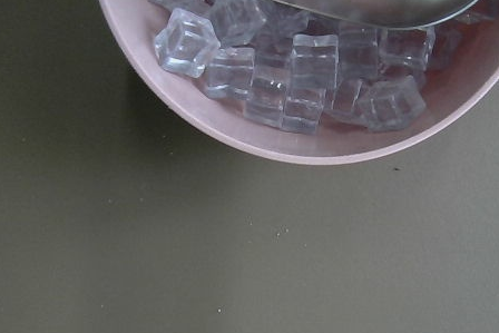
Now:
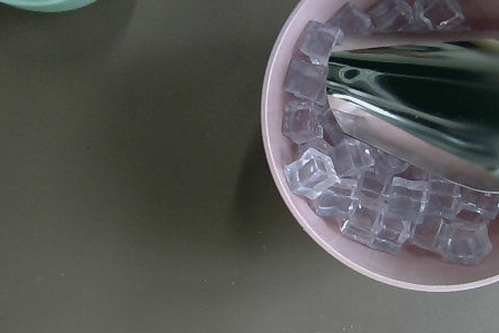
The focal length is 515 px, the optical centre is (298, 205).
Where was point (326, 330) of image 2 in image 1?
[260, 239]
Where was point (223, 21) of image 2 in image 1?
out of view
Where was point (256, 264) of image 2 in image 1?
[166, 175]
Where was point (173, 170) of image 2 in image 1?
[49, 77]
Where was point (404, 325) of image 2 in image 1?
[350, 222]
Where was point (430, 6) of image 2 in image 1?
out of view
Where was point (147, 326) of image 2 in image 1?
[54, 263]
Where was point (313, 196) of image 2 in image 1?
[196, 73]
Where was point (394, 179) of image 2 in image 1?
[296, 38]
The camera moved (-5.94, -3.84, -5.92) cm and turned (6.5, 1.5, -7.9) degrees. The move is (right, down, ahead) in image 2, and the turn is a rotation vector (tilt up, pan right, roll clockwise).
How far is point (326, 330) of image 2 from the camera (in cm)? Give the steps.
In image 1: (260, 239)
Lens distortion: small
With the camera's turn undone = (260, 239) rotated by (-6.5, -1.5, 7.9) degrees = (237, 292)
Parallax in x = 237 - 326 = -89 px
Pixels from centre = 237 - 298 = -61 px
Depth = (focal length * move right - pixels from centre * move ahead) / parallax = (515 * (-5.94) - (-61) * (-5.92)) / (-89) = (-3059.1 - 361.12) / (-89) = -3420.22 / (-89) = 38.4 cm
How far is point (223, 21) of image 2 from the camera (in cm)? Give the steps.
In image 1: out of view, so can't triangulate
Estimated depth ~ 38.3 cm
